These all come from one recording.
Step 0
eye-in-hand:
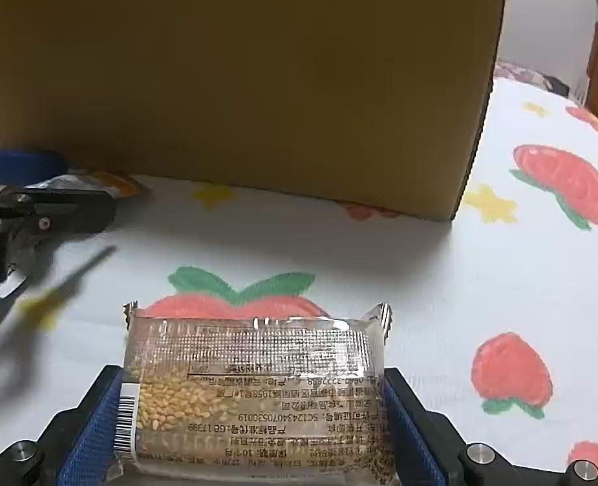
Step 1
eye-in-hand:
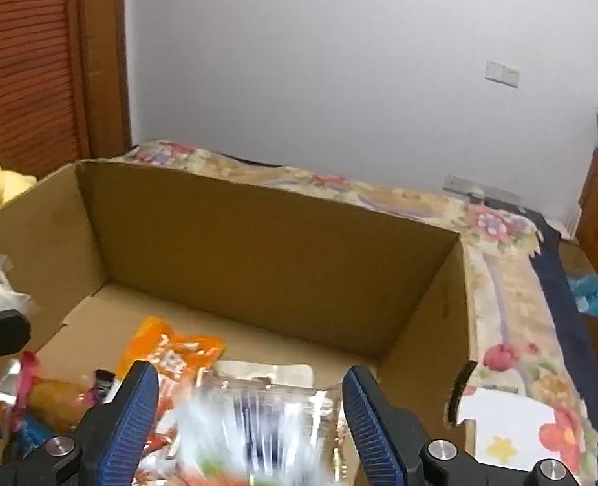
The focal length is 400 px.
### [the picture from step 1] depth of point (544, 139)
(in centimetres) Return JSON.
{"value_cm": 165.1}

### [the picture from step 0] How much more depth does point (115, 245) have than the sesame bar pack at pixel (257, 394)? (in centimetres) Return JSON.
{"value_cm": 7.2}

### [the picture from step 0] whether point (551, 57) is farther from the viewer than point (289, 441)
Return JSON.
{"value": true}

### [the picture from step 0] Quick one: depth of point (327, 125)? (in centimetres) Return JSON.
{"value_cm": 15.6}

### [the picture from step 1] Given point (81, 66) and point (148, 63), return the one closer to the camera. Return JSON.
{"value": "point (81, 66)"}

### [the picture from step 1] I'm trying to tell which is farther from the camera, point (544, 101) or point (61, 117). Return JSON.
{"value": "point (544, 101)"}

